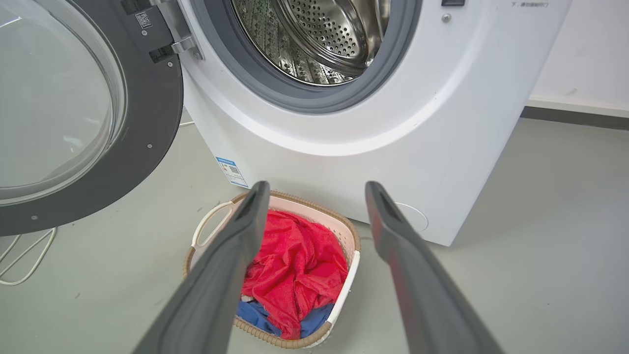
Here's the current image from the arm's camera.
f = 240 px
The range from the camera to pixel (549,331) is 0.40 m.
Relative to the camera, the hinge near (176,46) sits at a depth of 0.41 m.
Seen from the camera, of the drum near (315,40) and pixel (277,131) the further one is the drum near (315,40).
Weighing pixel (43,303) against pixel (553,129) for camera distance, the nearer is pixel (43,303).
